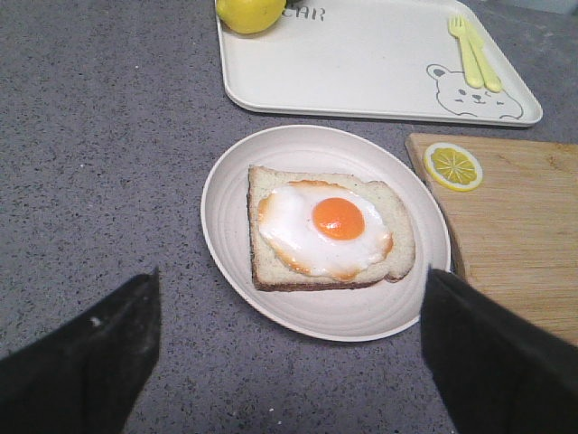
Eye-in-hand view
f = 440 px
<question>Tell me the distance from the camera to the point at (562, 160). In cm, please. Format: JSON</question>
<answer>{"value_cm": 47.4}</answer>
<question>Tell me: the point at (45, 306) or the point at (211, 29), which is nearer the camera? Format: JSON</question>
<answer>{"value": "point at (45, 306)"}</answer>
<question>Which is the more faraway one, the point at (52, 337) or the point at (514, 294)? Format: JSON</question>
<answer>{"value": "point at (514, 294)"}</answer>
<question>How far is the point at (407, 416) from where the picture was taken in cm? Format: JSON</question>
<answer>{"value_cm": 29.0}</answer>
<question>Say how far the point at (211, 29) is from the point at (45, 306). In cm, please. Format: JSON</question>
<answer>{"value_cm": 34.7}</answer>
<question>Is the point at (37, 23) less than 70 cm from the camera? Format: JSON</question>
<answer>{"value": true}</answer>
